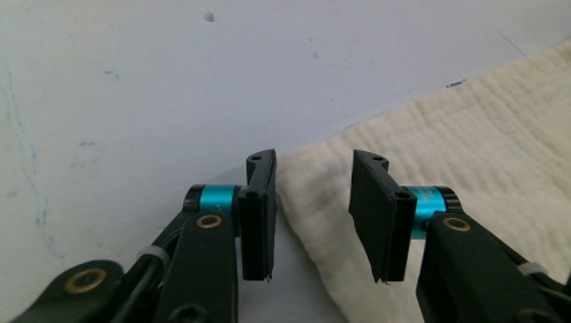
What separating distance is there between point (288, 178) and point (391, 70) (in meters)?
0.093

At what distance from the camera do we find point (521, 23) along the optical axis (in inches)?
8.67

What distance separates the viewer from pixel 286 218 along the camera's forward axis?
109mm

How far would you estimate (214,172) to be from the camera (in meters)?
0.112

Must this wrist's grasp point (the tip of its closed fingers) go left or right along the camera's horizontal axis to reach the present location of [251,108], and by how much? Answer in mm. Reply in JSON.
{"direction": "left", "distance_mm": 25}

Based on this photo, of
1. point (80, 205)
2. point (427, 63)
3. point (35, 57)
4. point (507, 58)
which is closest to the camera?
point (80, 205)

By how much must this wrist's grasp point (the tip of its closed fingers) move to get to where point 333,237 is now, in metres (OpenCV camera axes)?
(0.008, 0.021, -0.004)

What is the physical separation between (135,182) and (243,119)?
4.9 cm

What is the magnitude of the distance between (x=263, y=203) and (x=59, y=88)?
0.105 metres

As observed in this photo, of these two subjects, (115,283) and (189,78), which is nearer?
(115,283)

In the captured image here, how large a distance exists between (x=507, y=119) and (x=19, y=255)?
8.79 inches

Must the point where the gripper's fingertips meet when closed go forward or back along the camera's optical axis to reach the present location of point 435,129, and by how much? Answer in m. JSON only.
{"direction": "forward", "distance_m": 0.034}

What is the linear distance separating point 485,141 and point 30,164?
19.8 centimetres

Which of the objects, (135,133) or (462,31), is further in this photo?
(462,31)

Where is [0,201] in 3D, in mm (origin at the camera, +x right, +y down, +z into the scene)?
(-91, 13, 93)

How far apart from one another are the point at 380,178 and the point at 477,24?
0.644ft

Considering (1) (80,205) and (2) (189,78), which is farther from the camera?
(2) (189,78)

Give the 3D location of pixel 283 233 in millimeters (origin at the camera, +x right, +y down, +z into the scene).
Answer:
(-1, 26, 106)

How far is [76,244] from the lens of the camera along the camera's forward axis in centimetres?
9.1

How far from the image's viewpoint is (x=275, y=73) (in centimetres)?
14.3

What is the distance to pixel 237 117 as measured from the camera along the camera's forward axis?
4.97 inches

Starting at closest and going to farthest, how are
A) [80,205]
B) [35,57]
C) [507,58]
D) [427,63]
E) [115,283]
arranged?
[115,283], [80,205], [35,57], [427,63], [507,58]

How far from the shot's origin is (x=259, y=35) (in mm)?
154

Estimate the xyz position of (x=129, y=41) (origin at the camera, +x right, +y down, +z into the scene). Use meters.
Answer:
(-0.072, -0.056, 0.134)

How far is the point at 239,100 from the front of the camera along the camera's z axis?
131mm

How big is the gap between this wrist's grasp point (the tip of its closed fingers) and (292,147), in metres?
0.019

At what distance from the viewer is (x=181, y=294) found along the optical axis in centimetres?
4.9
